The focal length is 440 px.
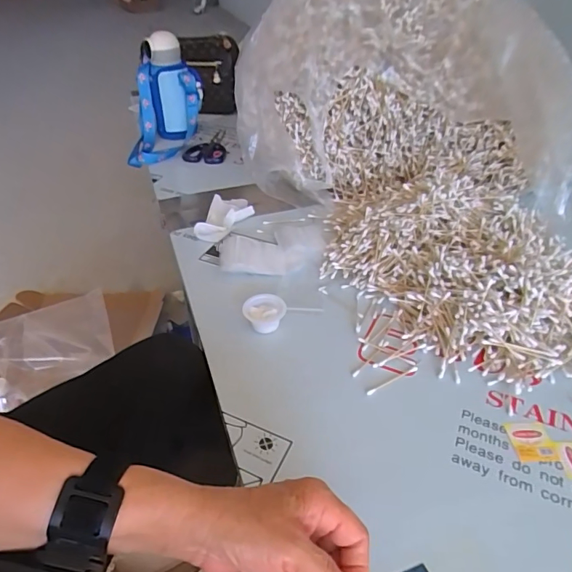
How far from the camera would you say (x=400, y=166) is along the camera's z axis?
2.654ft

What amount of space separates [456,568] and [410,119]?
670mm

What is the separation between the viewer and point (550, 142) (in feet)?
2.46

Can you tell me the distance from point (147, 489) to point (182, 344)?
0.920ft

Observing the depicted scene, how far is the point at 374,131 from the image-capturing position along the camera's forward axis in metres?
0.79

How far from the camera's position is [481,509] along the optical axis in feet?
1.31

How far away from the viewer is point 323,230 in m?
0.74

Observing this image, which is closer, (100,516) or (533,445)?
(100,516)

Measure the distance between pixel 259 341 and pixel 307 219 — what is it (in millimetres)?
272

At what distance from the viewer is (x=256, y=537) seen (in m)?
0.25

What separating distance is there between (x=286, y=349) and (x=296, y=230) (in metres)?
0.25

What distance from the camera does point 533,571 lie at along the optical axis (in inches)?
14.21

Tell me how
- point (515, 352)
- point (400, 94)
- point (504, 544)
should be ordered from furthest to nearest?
point (400, 94) > point (515, 352) > point (504, 544)

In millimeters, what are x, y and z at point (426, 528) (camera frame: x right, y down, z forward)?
(123, 214, 385)

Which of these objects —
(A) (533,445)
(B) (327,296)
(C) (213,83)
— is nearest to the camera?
(A) (533,445)

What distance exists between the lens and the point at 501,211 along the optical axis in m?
0.66

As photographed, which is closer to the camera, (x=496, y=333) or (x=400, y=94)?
(x=496, y=333)

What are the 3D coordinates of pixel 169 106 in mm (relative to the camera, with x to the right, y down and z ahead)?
(-263, -402, 1010)

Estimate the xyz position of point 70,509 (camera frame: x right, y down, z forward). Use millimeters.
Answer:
(-125, 129, 243)

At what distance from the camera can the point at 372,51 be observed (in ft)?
2.43

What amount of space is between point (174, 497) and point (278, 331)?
0.32 m

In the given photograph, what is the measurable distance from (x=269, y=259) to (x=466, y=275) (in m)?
0.27

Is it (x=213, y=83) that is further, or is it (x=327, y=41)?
(x=213, y=83)
